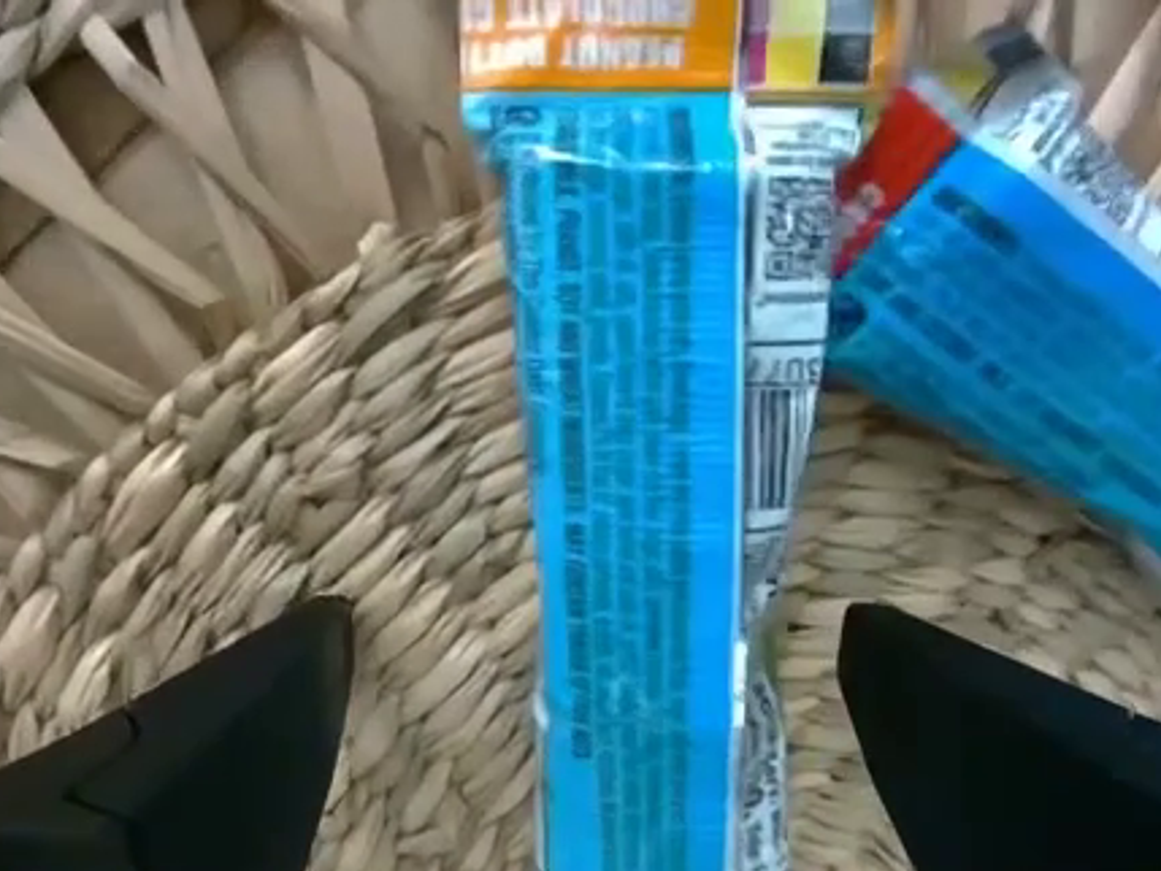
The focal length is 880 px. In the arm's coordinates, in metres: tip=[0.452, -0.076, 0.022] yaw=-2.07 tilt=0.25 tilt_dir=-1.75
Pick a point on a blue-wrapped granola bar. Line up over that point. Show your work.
Blue-wrapped granola bar: at (637, 545)
Where the gripper would land: (615, 646)
Gap right in the picture: about 0.001 m
Gap up in the picture: about 0.014 m
Picture right, in the arm's axes = (cos(yaw), sin(yaw)) = (cos(-2.07), sin(-2.07)) = (-0.479, -0.878)
Picture up, in the arm's axes = (-sin(yaw), cos(yaw)) = (0.878, -0.479)
Move = gap right * picture right + gap up * picture up = 0.001 * (-0.479, -0.878) + 0.014 * (0.878, -0.479) = (0.012, -0.008) m
Target = tip + move = (0.452, -0.076) + (0.012, -0.008) = (0.464, -0.084) m
Distance to move = sqrt(0.012^2 + (-0.008)^2) = 0.014 m
Lined up already (within 0.02 m)? 0.014 < 0.02, so yes
